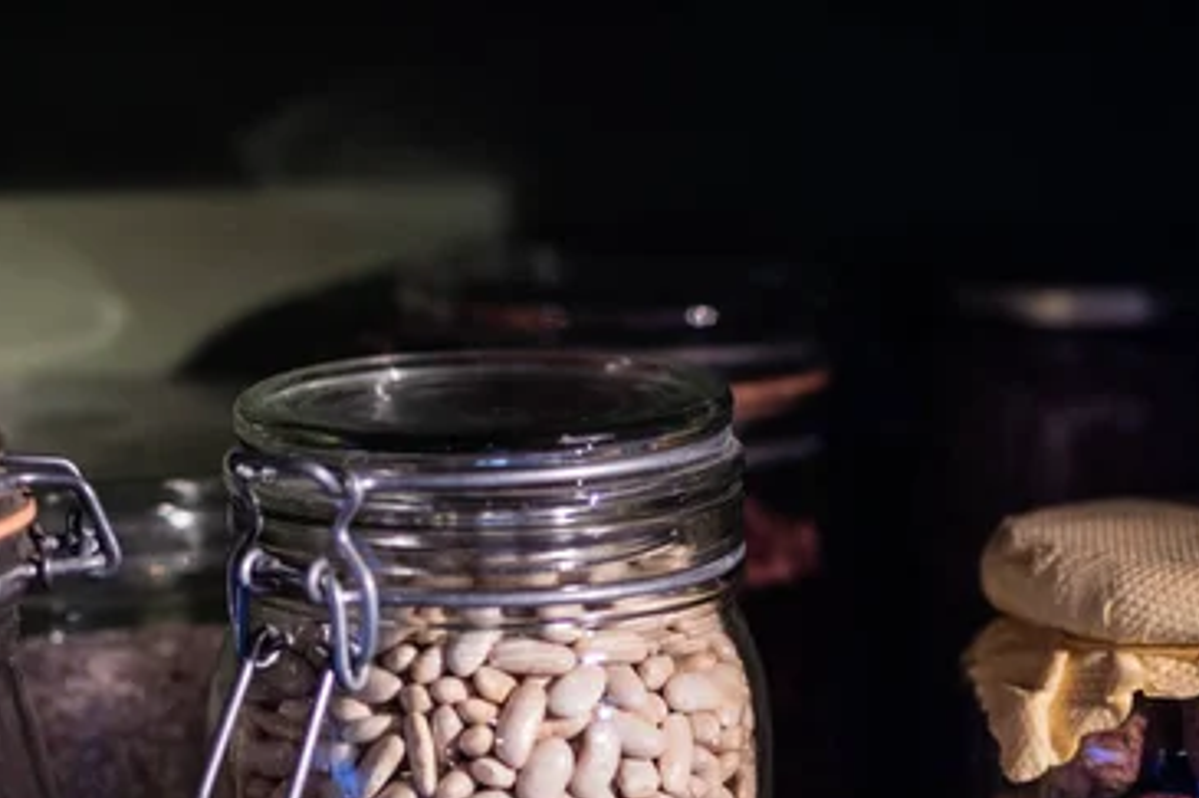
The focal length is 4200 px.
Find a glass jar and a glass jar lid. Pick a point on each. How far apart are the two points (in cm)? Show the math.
Glass jar: at (491, 766), depth ≈ 81.4 cm
Glass jar lid: at (491, 477), depth ≈ 82.1 cm
Offset in the image plane ≈ 5.6 cm
Depth offset = 82.1 − 81.4 = 0.7 cm
Total distance = √(offset in the image plane² + depth offset²) = √(5.6² + 0.7²) = 5.6 cm
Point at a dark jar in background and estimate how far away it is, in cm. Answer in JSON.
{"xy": [126, 681], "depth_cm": 90.5}
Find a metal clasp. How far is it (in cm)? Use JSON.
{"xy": [267, 645], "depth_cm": 83.9}
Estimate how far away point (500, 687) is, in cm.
81.9
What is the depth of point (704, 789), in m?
0.838
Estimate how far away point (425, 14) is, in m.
1.026
